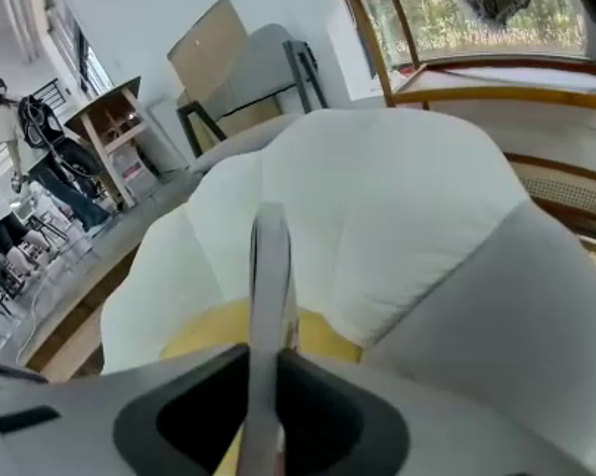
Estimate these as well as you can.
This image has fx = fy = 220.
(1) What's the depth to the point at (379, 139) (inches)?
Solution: 12.5 in
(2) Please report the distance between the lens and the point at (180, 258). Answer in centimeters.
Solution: 49.4 cm
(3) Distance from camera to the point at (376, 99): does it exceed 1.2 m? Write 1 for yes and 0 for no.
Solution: 0
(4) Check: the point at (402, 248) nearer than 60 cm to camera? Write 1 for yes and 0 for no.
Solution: 1
